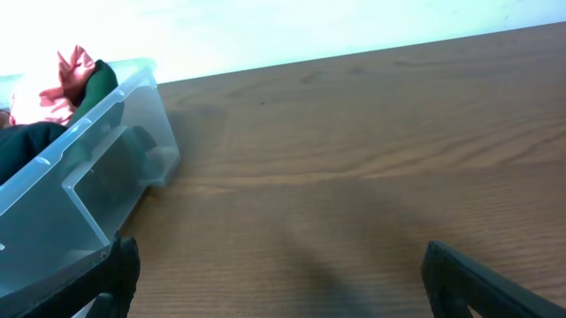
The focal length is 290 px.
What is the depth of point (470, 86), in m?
0.416
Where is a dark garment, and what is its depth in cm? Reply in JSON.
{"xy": [26, 138], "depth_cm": 25.4}
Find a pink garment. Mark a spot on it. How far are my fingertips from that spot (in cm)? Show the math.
Where the fingertips would meet: at (279, 263), depth ≈ 9.5 cm
Pink garment: at (48, 88), depth ≈ 30.3 cm
Forward = object depth − fingertip depth = 30.3 − 9.5 = 20.8 cm
Right of the fingertips ≈ -24.8 cm
Down from the fingertips ≈ -10.9 cm
Distance = √(forward² + right² + down²) = √(20.8² + (-24.8)² + (-10.9)²) = 34.2 cm
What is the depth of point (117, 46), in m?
0.594
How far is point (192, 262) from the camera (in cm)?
27.5
